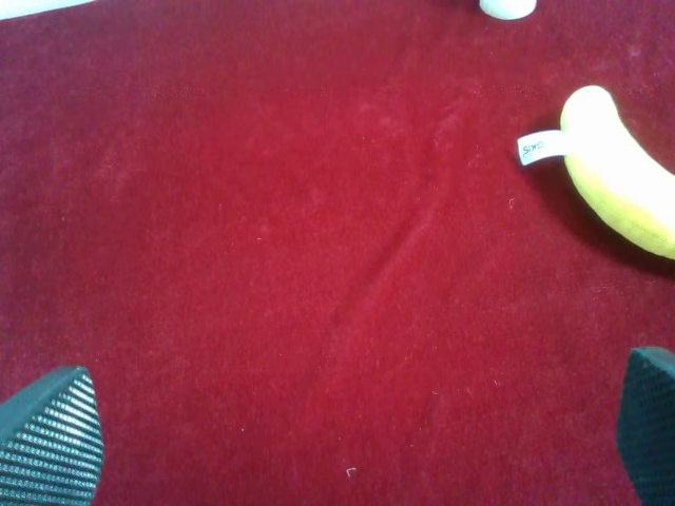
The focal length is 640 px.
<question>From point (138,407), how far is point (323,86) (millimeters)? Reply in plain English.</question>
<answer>The vector from point (138,407) to point (323,86) has a length of 290 millimetres.</answer>
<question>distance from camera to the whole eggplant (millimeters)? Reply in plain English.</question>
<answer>I can't spot any whole eggplant.</answer>
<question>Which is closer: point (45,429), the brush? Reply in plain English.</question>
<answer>I'd need a view that shows the brush, and this one doesn't.</answer>
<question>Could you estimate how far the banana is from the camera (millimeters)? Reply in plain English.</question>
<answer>From where the picture was taken, the banana is about 428 millimetres away.</answer>
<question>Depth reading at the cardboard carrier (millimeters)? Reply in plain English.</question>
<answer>No cardboard carrier in view, so I can't say.</answer>
